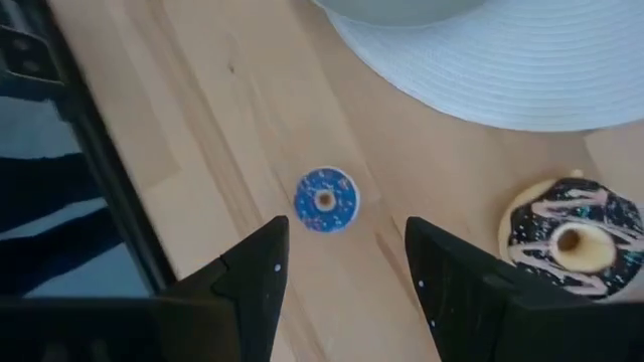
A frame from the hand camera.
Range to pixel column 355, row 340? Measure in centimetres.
Roughly 24.9 cm.
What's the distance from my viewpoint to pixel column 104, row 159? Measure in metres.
Somewhere near 0.264 m.
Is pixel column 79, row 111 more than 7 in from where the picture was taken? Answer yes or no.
yes
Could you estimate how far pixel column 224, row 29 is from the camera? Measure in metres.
Roughly 0.253 m from the viewpoint.
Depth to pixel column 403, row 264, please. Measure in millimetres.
Approximately 241 mm.
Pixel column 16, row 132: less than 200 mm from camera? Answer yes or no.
no
